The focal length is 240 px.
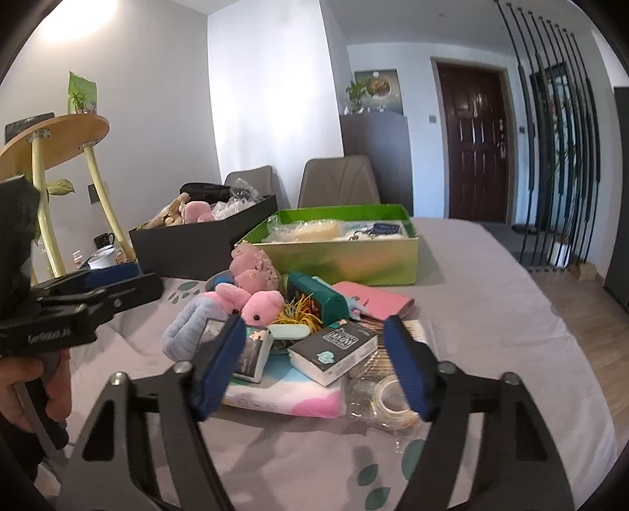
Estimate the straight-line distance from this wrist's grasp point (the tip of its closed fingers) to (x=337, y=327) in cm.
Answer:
8.3

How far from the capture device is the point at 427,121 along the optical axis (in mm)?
2168

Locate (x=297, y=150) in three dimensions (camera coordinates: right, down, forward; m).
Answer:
(-0.111, -0.639, 1.358)

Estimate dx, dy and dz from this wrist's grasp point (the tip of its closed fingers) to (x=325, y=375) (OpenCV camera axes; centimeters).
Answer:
(0.6, 5.0, 3.1)

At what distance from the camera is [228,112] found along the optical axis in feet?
4.458

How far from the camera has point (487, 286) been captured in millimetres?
289

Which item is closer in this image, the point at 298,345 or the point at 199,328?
the point at 298,345

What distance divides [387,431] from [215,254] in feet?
1.187

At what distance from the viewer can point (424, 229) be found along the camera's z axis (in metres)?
0.526

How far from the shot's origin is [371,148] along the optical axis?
124.1 cm

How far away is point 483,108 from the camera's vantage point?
1.954 metres

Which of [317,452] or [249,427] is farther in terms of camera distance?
[249,427]

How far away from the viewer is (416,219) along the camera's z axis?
598 millimetres

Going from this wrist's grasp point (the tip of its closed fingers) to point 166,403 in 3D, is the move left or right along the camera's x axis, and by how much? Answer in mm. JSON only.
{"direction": "left", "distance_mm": 44}

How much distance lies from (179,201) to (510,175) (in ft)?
10.666

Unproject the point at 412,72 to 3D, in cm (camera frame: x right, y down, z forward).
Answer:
(108.7, -207.7, 197.1)

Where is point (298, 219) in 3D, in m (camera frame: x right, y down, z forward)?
(-0.038, -0.084, 0.534)

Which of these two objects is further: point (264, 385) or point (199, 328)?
point (199, 328)

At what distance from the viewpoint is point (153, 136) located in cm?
96.3

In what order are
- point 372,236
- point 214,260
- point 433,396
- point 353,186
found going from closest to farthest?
point 433,396 → point 372,236 → point 214,260 → point 353,186

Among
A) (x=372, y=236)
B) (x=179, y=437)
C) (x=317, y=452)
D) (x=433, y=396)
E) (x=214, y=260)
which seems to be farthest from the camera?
(x=214, y=260)

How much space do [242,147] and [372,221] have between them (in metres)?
1.299

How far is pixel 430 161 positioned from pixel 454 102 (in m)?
0.876

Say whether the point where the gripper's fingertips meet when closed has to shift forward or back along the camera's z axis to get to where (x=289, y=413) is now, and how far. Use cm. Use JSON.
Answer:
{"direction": "forward", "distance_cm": 2.2}

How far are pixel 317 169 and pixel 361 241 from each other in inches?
43.41

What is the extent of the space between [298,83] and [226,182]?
0.810m

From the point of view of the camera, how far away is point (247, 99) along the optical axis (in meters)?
1.289
